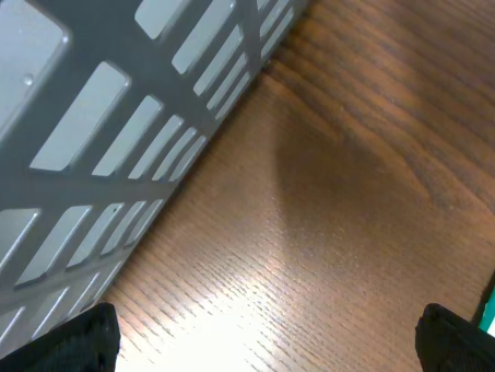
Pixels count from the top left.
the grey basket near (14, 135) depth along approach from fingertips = 0.006 m.
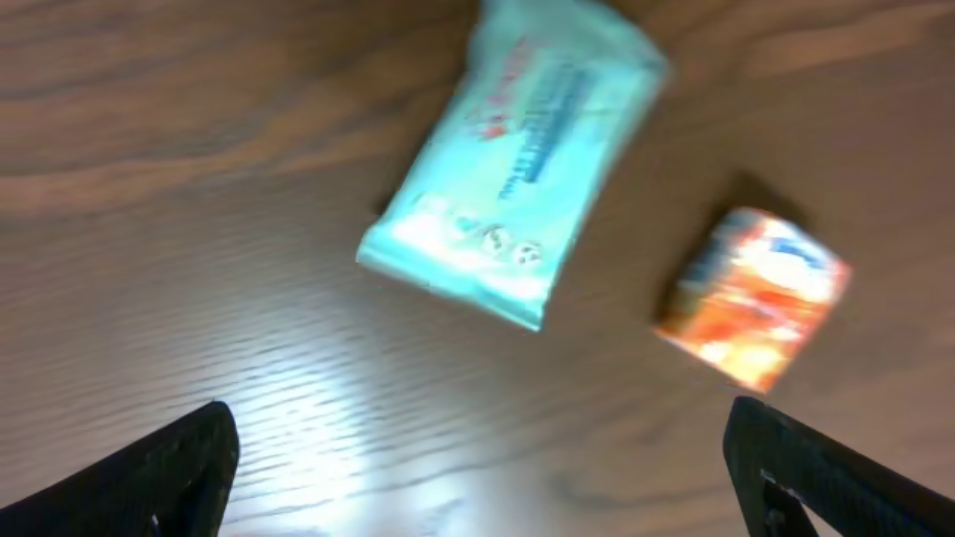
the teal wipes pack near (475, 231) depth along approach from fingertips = 0.115 m.
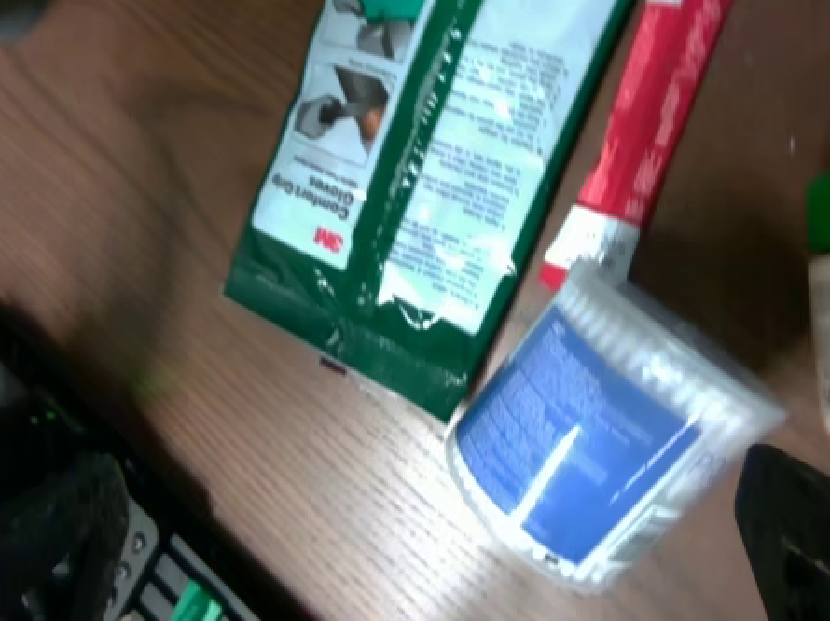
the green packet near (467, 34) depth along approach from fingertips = 0.198 m.
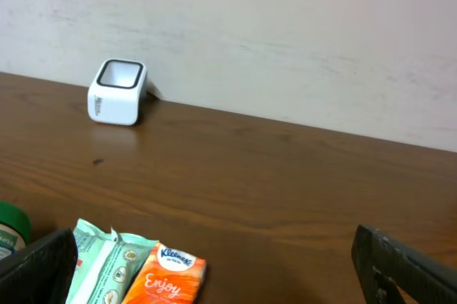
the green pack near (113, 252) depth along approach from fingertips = 0.108 m.
